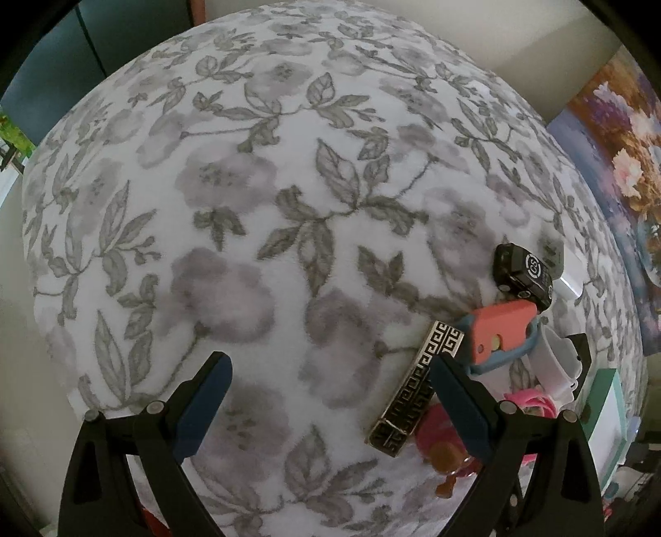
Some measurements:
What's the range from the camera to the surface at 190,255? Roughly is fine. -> 13 cm
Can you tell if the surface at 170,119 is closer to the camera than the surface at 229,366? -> nope
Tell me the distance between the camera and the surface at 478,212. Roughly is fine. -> 17 cm
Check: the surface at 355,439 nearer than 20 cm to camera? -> yep
